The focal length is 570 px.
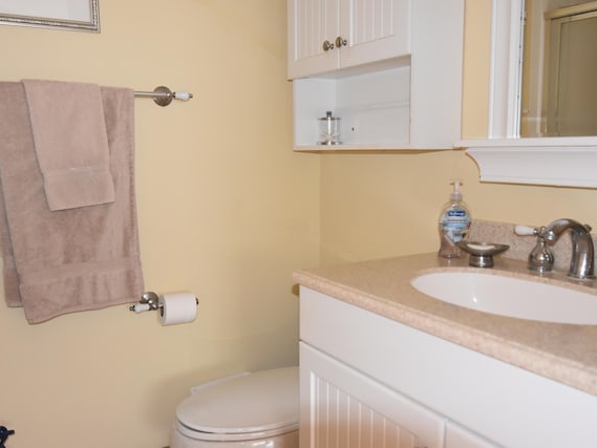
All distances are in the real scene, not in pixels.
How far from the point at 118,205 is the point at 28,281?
34 centimetres

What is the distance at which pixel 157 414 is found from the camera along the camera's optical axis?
201cm

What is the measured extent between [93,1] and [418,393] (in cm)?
149

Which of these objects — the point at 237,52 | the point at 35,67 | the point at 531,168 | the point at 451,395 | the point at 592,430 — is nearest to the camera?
the point at 592,430

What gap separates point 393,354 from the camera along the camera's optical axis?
1131 millimetres

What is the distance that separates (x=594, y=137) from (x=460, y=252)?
1.63 ft

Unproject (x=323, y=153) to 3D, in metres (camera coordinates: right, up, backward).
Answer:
(0.10, 0.27, -2.22)

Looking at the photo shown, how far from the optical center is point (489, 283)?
4.54 ft

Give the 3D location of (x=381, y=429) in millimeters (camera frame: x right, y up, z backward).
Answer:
(171, -425, -1172)

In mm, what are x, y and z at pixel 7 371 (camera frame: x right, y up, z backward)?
(-884, -450, -1748)

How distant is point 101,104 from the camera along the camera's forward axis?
172 centimetres

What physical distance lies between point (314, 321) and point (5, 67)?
3.82 feet

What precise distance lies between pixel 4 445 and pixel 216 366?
2.31ft

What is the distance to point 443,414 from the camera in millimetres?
1025

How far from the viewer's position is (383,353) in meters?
1.16

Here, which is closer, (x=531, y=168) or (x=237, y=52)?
(x=531, y=168)

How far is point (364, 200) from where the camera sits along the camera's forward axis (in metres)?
2.03

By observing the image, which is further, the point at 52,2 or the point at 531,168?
the point at 52,2

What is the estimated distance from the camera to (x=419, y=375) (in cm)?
107

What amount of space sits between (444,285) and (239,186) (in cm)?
93

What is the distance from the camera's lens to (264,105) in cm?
209

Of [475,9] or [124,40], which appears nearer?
[475,9]

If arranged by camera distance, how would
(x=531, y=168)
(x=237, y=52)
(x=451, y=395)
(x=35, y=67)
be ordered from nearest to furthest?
(x=451, y=395) → (x=531, y=168) → (x=35, y=67) → (x=237, y=52)
